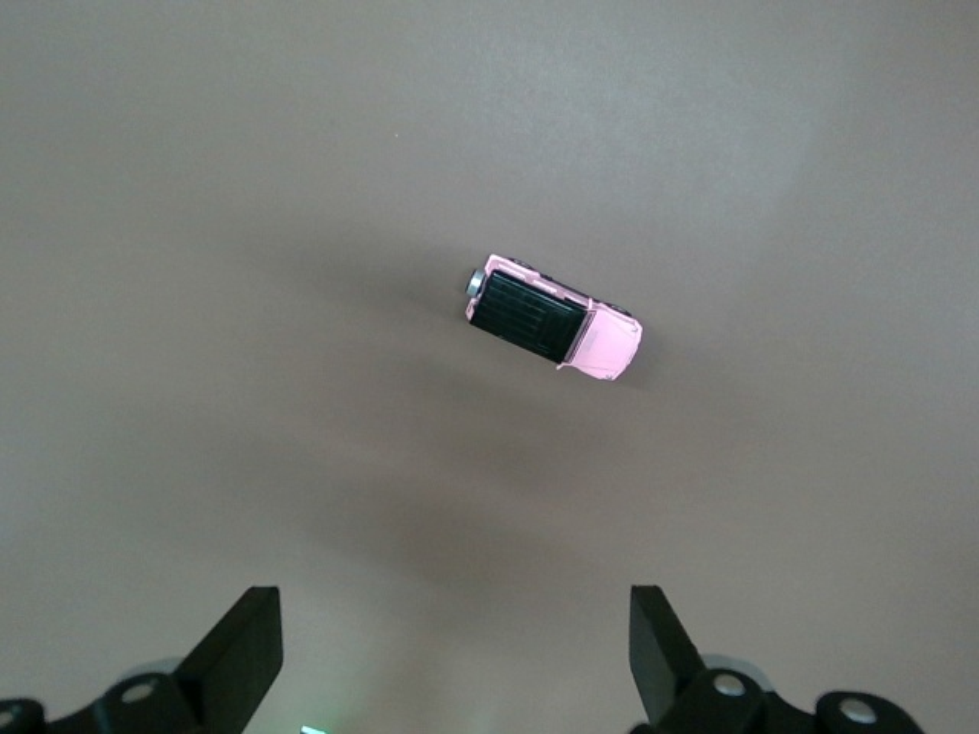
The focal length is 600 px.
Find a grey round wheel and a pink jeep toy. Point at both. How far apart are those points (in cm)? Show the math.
Grey round wheel: pixel (478, 276), depth ~ 41.3 cm
Pink jeep toy: pixel (517, 305), depth ~ 39.9 cm
Difference in the image plane ~ 3.5 cm
Depth difference = 41.3 - 39.9 = 1.4 cm
Straight-line distance = sqrt(difference in the image plane**2 + depth difference**2) = sqrt(3.5**2 + 1.4**2) = 3.8 cm
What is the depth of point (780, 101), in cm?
39.9
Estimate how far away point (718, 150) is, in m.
0.410
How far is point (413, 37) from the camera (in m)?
0.401
